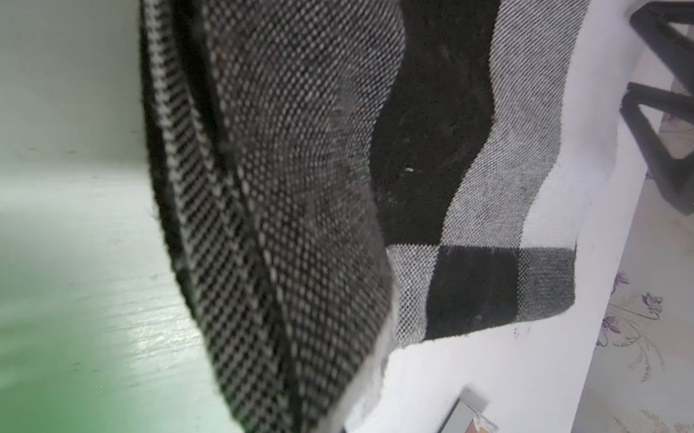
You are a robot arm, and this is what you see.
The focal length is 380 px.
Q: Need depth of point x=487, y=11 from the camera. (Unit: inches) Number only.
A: 6.6
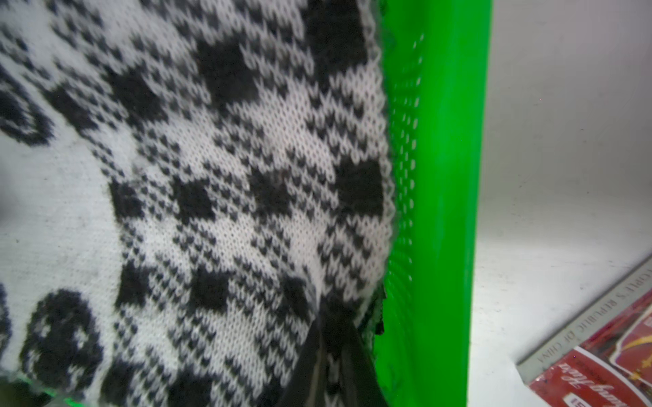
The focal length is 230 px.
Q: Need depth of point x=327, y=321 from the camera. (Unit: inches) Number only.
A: 3.2
